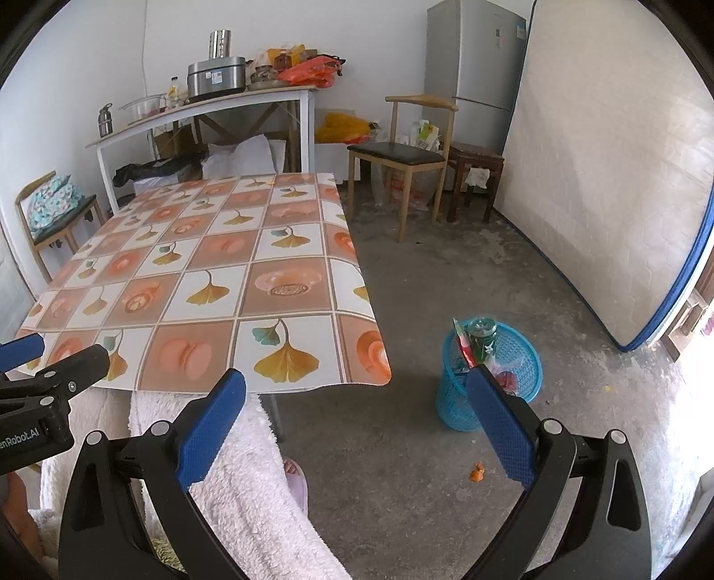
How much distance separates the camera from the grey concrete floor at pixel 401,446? 59.5 cm.
